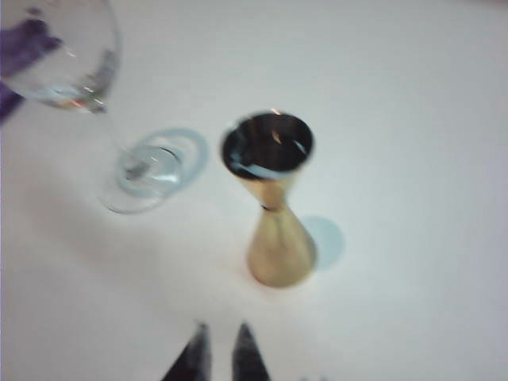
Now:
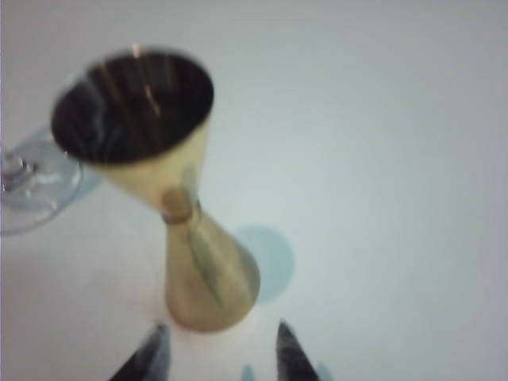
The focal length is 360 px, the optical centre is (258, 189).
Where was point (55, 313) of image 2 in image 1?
[170, 269]
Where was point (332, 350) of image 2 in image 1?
[367, 307]
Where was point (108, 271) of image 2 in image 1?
[204, 242]
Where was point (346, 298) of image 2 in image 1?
[379, 272]
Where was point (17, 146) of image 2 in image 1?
[128, 146]
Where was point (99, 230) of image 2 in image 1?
[196, 213]
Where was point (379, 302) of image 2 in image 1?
[404, 276]
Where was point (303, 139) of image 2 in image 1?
[350, 149]
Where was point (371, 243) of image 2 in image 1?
[401, 233]
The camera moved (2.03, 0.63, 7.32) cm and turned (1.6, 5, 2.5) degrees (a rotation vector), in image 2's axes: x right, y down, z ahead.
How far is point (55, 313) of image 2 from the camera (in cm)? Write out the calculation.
Match in image 1: (170, 269)
Lens distortion: small
Without the rotation = (170, 269) rotated by (-1.6, -5, -2.5) degrees = (139, 286)
Shift in x = 139 - 55 = 84 px
Pixels from centre = 139 - 258 = -119 px
Depth = (focal length · move right - pixels from centre · move ahead) / shift = (360 · 2.03 - (-119) · 7.32) / 84 = (730.8 - (-871.08)) / 84 = 1601.88 / 84 = 19.1 cm
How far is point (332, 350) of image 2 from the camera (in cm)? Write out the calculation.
Match in image 1: (367, 307)
Lens distortion: small
Without the rotation = (367, 307) rotated by (-1.6, -5, -2.5) degrees = (339, 311)
Shift in y = 311 - 350 = -39 px
Pixels from centre = 311 - 189 = 122 px
Depth = (focal length · move down - pixels from centre · move ahead) / shift = (360 · 0.63 - 122 · 7.32) / (-39) = (226.8 - 893.04) / (-39) = -666.24 / (-39) = 17.1 cm
